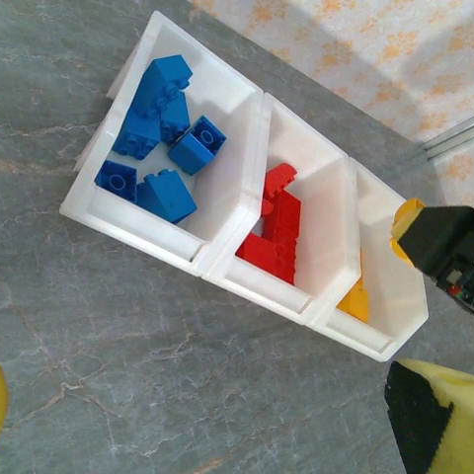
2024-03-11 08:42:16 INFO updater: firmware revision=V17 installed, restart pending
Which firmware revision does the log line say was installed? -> V17
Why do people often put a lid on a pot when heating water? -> A lid keeps the heat in, so the water boils sooner.
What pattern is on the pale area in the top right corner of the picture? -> orange floral pattern
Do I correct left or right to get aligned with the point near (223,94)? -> right
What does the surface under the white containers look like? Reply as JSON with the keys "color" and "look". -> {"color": "grey", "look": "marbled with veins"}
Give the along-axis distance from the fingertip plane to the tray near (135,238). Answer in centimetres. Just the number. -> 18.6
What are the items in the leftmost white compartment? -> blue toy building blocks
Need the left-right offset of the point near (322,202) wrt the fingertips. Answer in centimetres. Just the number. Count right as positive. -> 13.2
